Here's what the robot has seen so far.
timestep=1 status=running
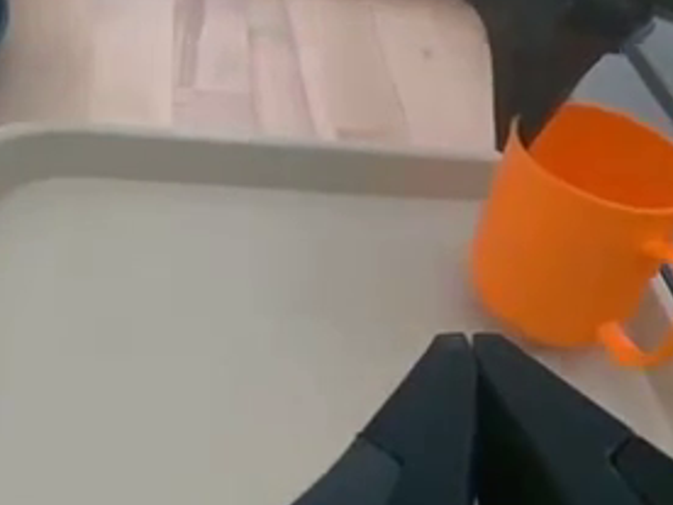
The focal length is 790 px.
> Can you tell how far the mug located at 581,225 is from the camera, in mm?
320
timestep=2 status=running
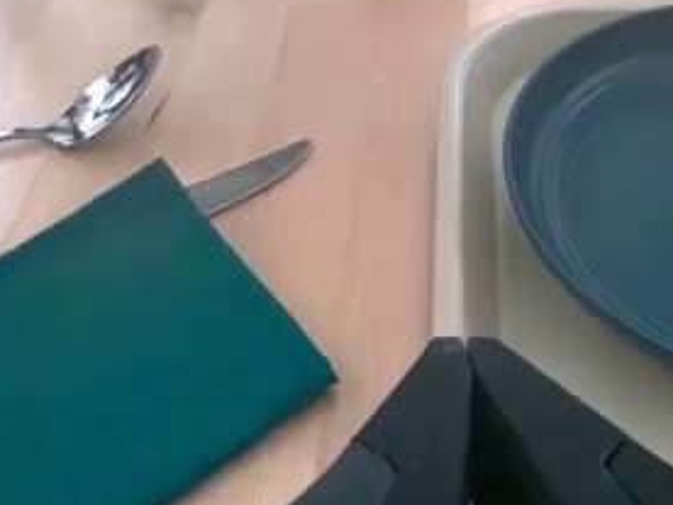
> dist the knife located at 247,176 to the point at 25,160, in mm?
104
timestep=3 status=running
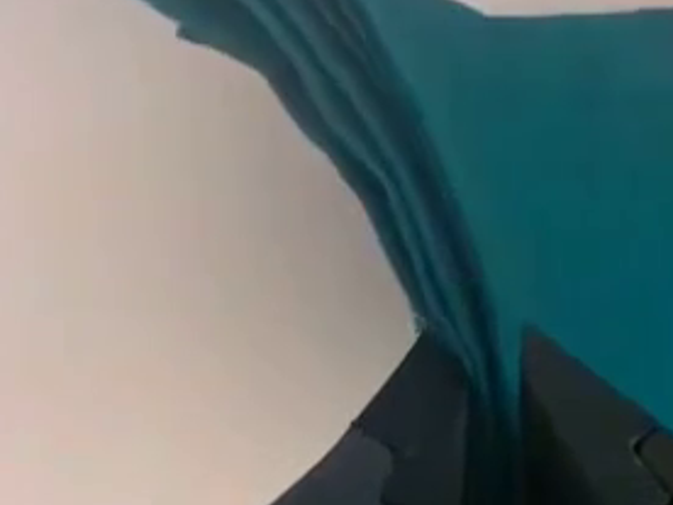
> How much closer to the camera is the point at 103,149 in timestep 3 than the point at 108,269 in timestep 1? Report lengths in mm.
165
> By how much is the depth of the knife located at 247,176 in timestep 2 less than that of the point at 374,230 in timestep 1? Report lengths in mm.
80
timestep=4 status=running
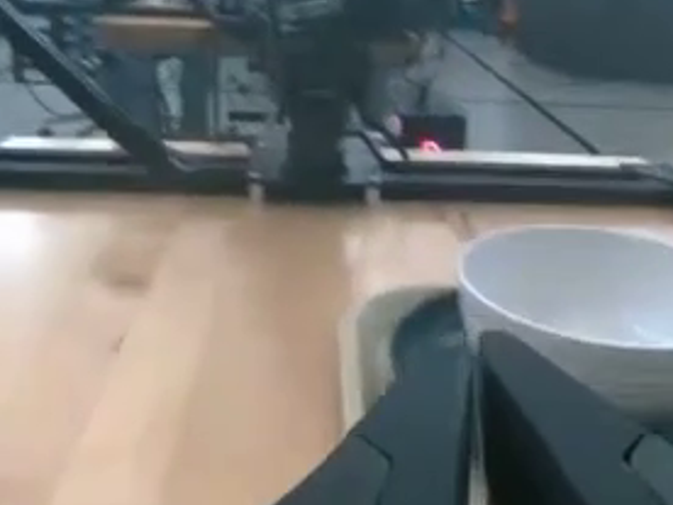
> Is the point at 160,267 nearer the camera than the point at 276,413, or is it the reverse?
point at 276,413
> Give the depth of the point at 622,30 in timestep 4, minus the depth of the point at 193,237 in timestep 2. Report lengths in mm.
4231
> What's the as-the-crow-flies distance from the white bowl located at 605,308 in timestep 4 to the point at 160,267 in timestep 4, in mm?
318
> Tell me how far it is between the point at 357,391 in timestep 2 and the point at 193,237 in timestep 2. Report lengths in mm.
89
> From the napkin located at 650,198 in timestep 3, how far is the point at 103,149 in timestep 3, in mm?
133
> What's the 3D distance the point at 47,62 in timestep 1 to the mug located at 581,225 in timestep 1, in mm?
312
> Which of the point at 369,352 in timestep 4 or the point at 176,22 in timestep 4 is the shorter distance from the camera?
point at 369,352 in timestep 4
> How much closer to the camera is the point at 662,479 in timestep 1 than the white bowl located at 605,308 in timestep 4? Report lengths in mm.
380
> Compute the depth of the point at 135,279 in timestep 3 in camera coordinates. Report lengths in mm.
198
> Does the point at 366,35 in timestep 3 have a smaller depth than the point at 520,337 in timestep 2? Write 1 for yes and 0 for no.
1
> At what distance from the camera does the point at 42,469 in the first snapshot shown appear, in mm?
291
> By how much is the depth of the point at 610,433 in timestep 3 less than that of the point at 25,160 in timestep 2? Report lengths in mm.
284
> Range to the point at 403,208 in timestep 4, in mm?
719
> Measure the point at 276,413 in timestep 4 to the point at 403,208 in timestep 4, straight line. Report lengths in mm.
339
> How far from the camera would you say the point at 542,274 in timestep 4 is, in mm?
450
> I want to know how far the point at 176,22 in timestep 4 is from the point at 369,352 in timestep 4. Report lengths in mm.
1731
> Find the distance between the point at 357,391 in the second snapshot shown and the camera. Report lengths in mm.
257
